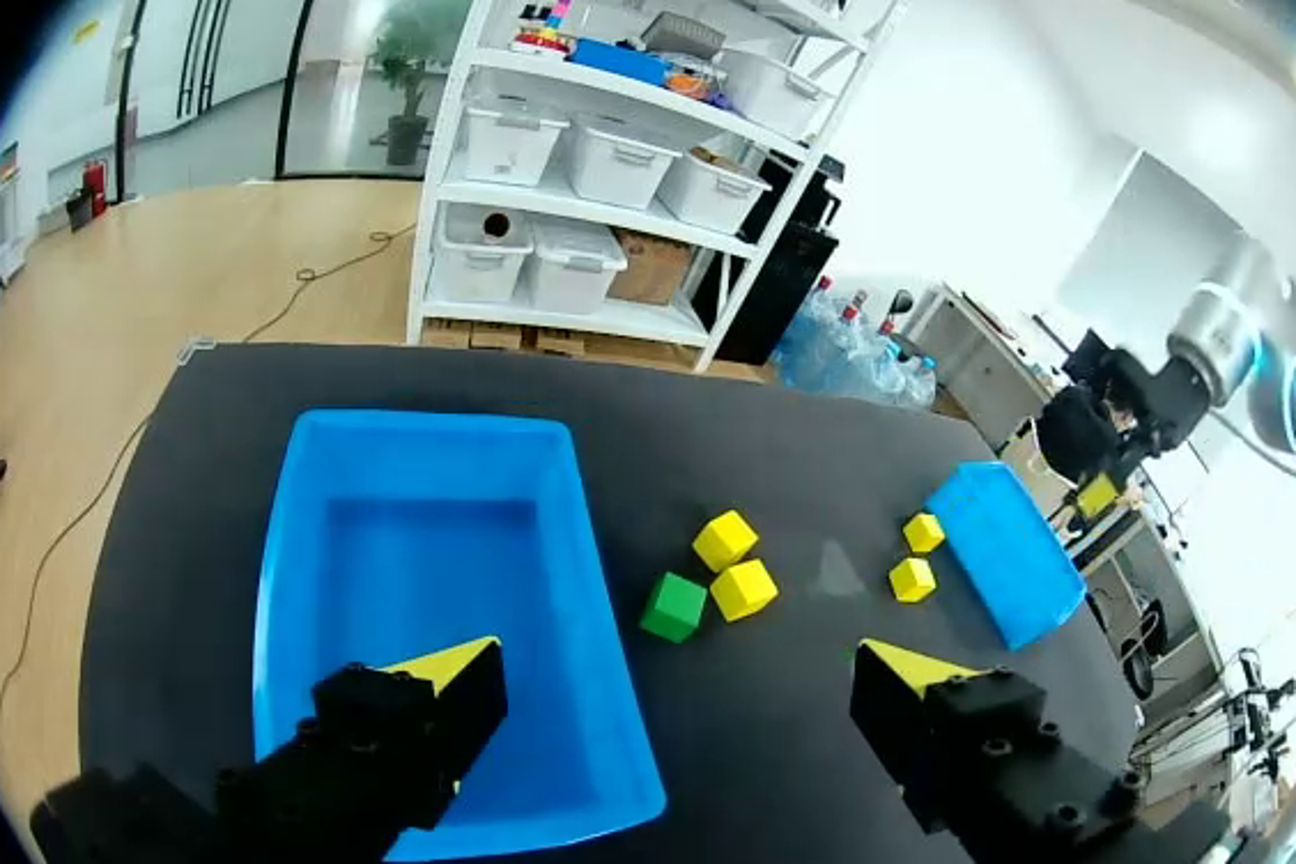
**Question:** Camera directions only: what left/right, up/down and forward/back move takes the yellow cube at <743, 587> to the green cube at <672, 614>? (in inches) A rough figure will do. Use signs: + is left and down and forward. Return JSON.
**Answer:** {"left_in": 2, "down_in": 0, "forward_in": -1}

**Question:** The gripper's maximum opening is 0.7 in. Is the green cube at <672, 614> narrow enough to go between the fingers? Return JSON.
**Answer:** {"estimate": false}

